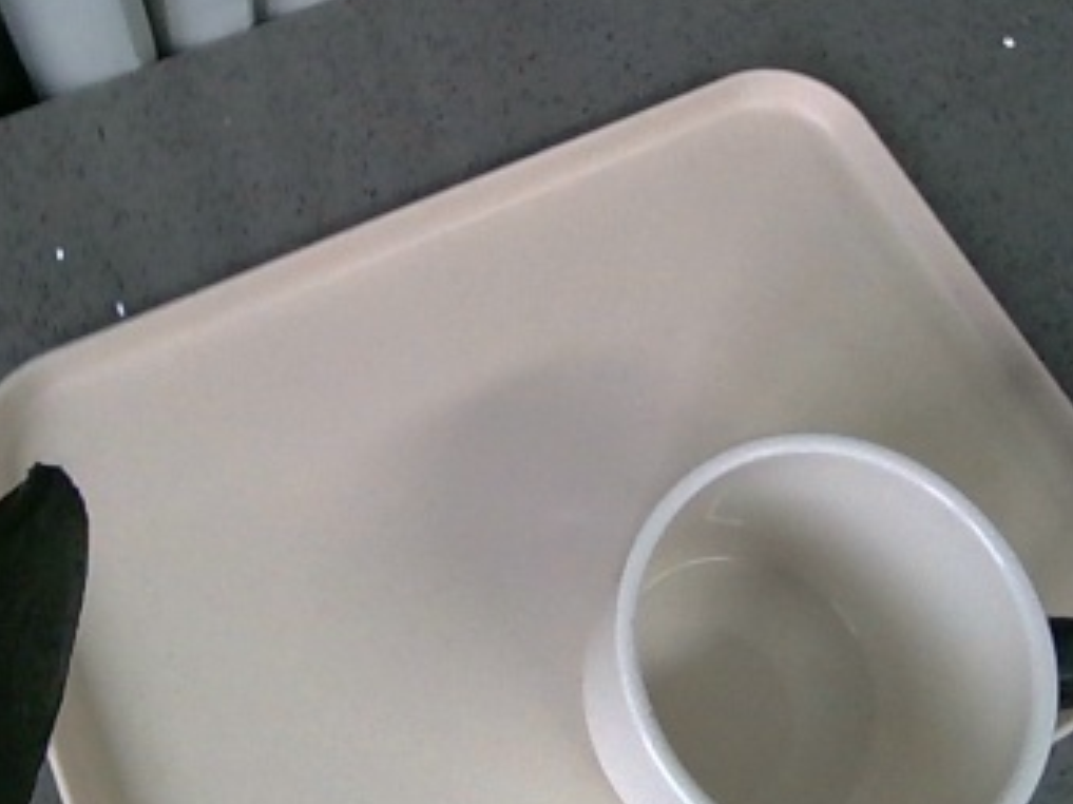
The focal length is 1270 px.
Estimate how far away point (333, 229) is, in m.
0.408
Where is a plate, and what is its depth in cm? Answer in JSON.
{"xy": [416, 428], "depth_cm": 37.6}
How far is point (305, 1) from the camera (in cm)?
45.3
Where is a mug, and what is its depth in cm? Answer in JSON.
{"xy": [824, 663], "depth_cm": 34.7}
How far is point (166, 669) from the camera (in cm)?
33.9
